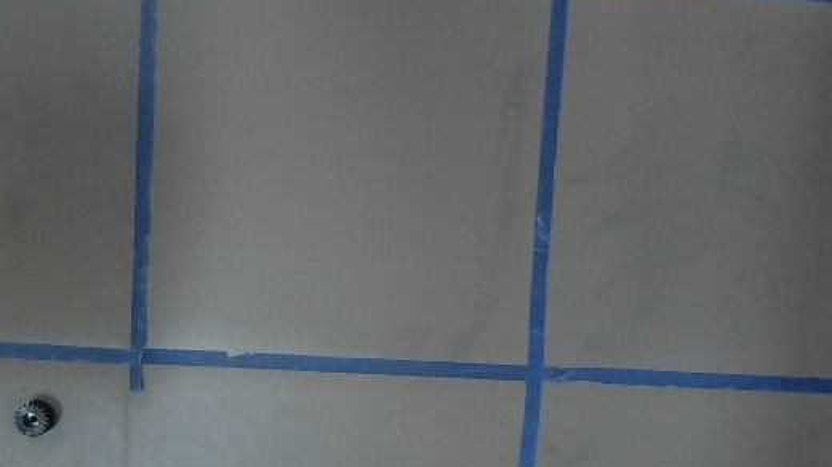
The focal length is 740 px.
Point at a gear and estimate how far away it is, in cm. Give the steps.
Location: (36, 416)
Edge pixels: (15, 417), (55, 417)
Size in the image = 55 − 15 = 40 px
Real size ≈ 2.3 cm
Distance from the camera = focal length × real size / size in the image = 740 × 2.3 / 40 = 42.5 cm
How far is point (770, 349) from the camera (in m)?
0.464
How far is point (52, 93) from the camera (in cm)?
44.3
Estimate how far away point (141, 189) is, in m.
0.449
